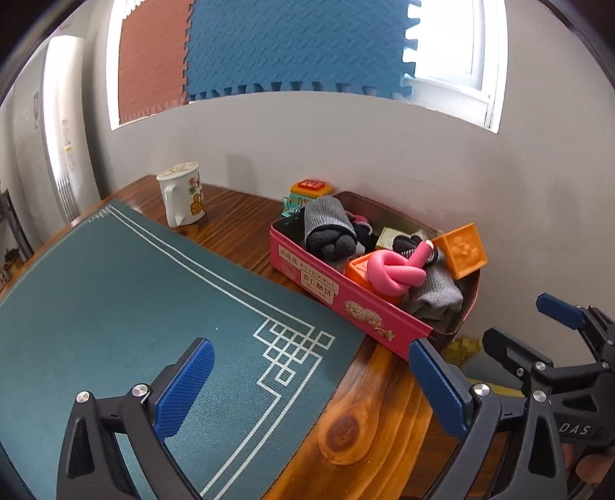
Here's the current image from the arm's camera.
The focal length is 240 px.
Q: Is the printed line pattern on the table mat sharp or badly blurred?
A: The printed line pattern is sharp enough to see clearly.
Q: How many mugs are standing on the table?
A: There is one mug on the table.
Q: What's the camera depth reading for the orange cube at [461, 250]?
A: I'd say 23.3 cm.
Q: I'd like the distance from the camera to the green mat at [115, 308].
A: It's 24.7 cm away.
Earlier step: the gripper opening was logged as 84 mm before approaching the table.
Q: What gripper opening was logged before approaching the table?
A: 84 mm
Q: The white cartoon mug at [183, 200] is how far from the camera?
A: That's 36.7 cm.
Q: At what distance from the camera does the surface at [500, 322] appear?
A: It's roughly 35.1 cm from the lens.
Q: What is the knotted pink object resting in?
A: A red or pink box
